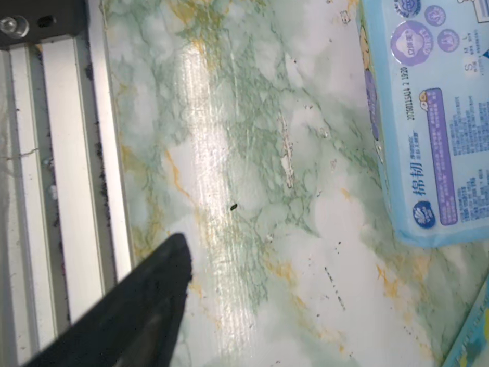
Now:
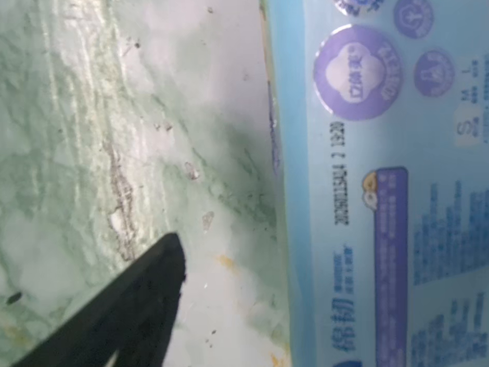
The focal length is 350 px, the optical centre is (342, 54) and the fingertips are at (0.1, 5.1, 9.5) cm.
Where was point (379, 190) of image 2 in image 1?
[428, 100]
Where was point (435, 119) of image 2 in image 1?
[452, 63]
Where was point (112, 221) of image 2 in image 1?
[282, 162]
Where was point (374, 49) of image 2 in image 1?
[417, 31]
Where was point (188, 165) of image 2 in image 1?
[321, 129]
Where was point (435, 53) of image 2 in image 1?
[447, 30]
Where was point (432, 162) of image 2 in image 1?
[454, 85]
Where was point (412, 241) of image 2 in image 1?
[449, 129]
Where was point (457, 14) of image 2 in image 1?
[457, 13]
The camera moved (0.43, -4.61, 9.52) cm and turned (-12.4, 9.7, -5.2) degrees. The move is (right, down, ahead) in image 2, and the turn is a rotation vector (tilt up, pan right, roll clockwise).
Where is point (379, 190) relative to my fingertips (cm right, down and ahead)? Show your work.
Same point in image 1: (428, 100)
Lens distortion: small
With the camera's turn undone = (428, 100) rotated by (12.4, -9.7, 5.2) degrees = (366, 28)
Parallax in y = 28 - 190 = -162 px
Pixels from centre = 28 - 54 = -26 px
Depth = (focal length × move down - pixels from centre × move ahead) / parallax = (350 × (-4.61) - (-26) × 9.52) / (-162) = (-1613.5 - (-247.52)) / (-162) = -1365.98 / (-162) = 8.4 cm
Right of the camera ≈ 0.9 cm
Down from the camera ≈ 3.1 cm
Offset = (right, down, depth) - fingertips = (0.9, 3.1, 8.4) - (0.1, 5.1, 9.5) = (0.8, -2.0, -1.1) cm
If I closed now, would that point be between the fingertips? no
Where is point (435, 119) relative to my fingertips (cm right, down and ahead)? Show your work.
Same point in image 1: (452, 63)
Lens distortion: small
With the camera's turn undone = (452, 63) rotated by (12.4, -9.7, 5.2) degrees = (393, -5)
Parallax in y = -5 - 119 = -124 px
Pixels from centre = -5 - 54 = -59 px
Depth = (focal length × move down - pixels from centre × move ahead) / parallax = (350 × (-4.61) - (-59) × 9.52) / (-124) = (-1613.5 - (-561.68)) / (-124) = -1051.82 / (-124) = 8.5 cm
Right of the camera = (x - centre x) × depth / focal length = (435 - 342) × 8.5 / 350 = 2.3 cm
Down from the camera = (y - centre y) × depth / focal length = (119 - 54) × 8.5 / 350 = 1.6 cm
Offset = (right, down, depth) - fingertips = (2.3, 1.6, 8.5) - (0.1, 5.1, 9.5) = (2.2, -3.5, -1.0) cm
If I closed now, would that point be between the fingertips? no
